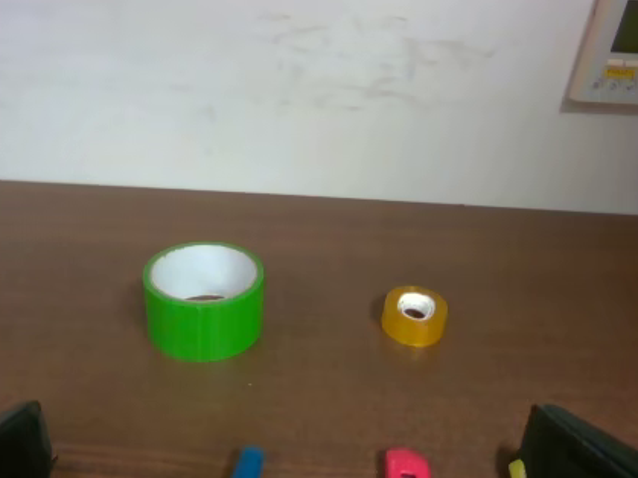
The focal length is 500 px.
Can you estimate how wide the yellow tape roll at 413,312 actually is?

Roughly 4.7 centimeters

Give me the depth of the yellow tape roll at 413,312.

Roughly 41.6 centimeters

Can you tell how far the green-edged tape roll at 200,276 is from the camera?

Roughly 41.6 centimeters

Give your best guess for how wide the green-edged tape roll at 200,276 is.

Roughly 8.2 centimeters

